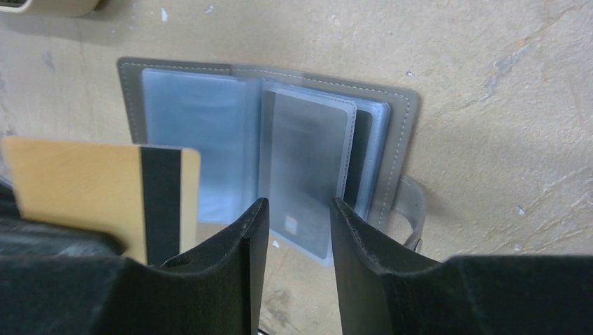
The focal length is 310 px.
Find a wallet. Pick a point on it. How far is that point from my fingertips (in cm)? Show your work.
Where the fingertips would meet: at (298, 203), depth: about 15.0 cm
Wallet: at (297, 134), depth: about 16.0 cm
Forward = object depth - fingertip depth = 16.0 - 15.0 = 1.0 cm
Right of the fingertips: about -0.1 cm
Down from the fingertips: about -3.5 cm
Distance = sqrt(forward^2 + right^2 + down^2) = sqrt(1.0^2 + (-0.1)^2 + (-3.5)^2) = 3.6 cm
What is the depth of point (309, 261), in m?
0.20
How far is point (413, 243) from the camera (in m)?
0.16
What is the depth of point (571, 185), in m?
0.12
